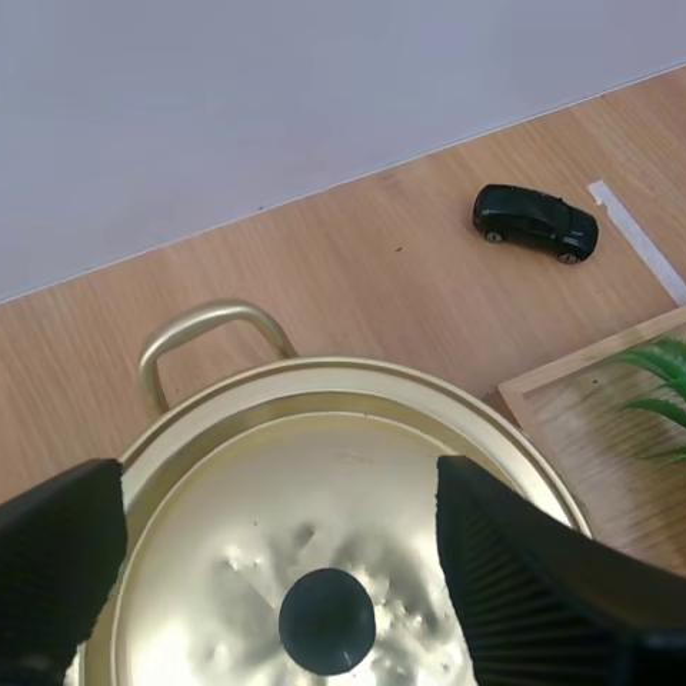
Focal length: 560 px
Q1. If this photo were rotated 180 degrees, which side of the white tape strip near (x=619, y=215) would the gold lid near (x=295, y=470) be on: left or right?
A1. right

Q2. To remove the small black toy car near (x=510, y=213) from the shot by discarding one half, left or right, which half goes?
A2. right

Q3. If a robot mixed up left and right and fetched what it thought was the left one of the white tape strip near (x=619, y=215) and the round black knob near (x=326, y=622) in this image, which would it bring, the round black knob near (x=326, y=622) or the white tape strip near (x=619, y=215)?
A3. the white tape strip

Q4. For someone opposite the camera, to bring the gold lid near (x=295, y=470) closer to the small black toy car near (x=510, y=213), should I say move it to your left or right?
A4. left

